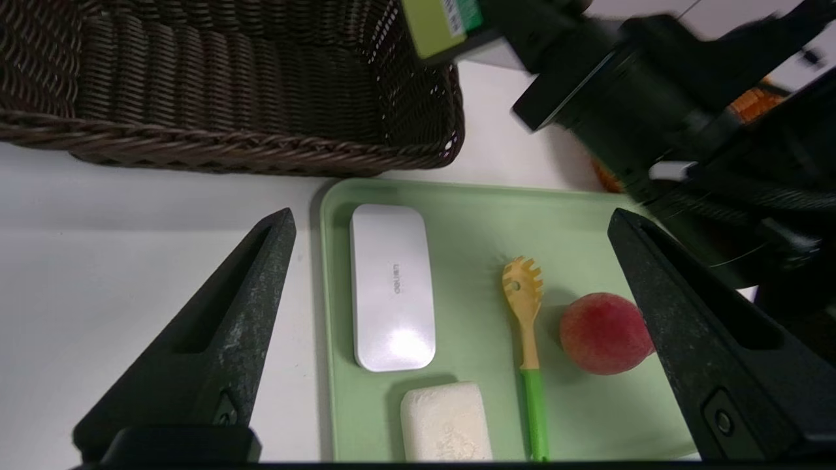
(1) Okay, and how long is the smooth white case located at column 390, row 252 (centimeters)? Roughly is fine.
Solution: 13 cm
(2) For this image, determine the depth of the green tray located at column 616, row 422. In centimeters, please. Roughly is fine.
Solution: 38 cm
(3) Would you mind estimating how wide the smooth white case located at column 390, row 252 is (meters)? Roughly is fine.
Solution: 0.06 m
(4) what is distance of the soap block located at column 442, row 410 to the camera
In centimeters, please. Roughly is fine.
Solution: 31 cm
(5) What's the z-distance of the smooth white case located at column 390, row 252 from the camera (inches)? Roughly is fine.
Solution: 13 in
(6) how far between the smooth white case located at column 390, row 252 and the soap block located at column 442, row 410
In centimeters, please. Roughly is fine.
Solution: 12 cm
